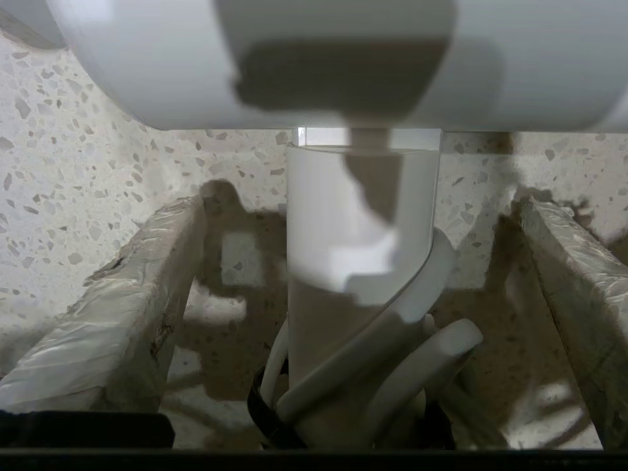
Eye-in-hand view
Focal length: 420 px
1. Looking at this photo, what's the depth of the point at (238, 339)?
6.4in
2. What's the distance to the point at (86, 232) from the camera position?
5.9in
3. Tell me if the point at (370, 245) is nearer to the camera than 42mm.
no
